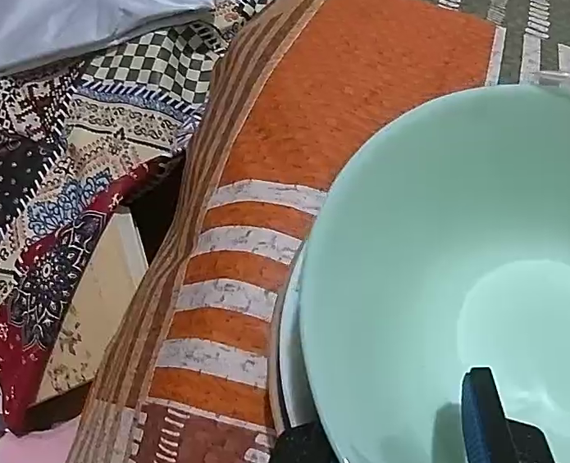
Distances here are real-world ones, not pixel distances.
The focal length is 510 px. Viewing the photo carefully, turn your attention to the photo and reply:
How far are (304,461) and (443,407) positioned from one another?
5.2 cm

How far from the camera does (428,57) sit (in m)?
0.268

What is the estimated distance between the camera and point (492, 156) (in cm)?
13.8

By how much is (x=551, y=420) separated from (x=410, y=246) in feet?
0.217

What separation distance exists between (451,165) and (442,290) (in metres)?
0.036

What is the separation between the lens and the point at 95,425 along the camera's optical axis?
0.242m

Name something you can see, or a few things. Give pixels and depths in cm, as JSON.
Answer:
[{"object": "mint green bowl", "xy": [544, 295], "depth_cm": 14.1}, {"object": "patchwork quilt", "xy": [413, 74], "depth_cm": 25.8}]

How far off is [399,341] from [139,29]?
0.504m

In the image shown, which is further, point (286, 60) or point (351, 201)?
point (286, 60)

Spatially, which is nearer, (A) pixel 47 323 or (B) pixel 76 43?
(A) pixel 47 323

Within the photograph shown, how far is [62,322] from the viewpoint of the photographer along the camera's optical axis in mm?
335

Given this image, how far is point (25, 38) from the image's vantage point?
1.723 ft

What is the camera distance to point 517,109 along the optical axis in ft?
0.439

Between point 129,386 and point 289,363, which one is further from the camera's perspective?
point 129,386

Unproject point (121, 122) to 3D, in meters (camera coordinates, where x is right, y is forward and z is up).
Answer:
(-0.175, 0.503, 0.112)

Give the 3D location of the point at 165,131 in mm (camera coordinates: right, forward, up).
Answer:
(-127, 508, 102)

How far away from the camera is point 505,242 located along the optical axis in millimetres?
146

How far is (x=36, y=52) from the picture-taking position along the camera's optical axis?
50.6 centimetres
